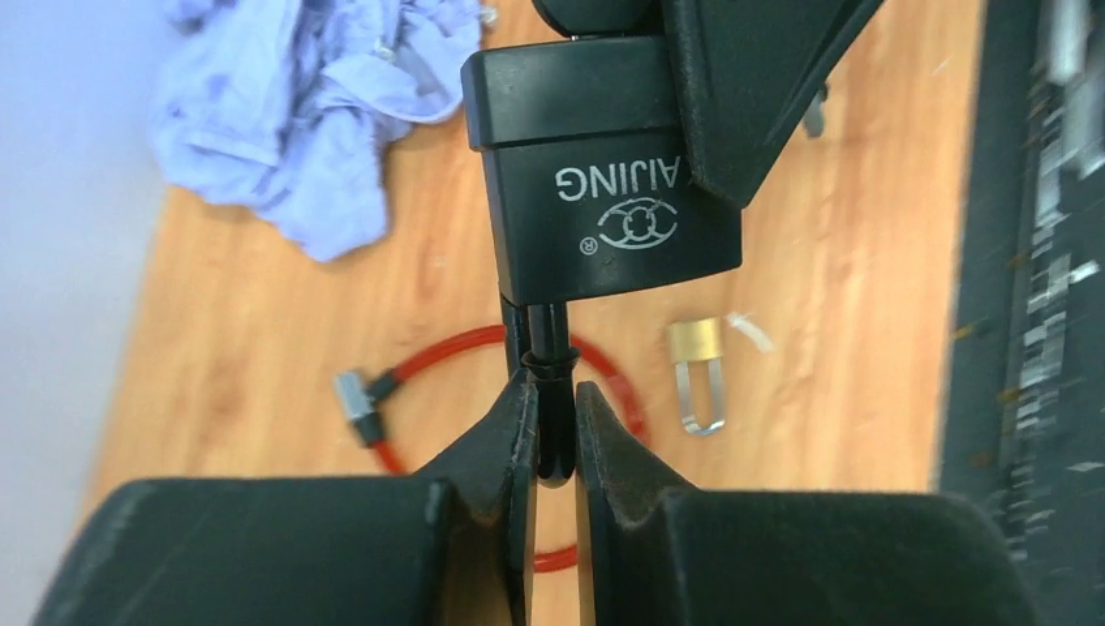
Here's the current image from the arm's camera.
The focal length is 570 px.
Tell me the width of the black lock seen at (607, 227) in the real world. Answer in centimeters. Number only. 3.7
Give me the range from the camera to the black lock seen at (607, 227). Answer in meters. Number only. 0.105
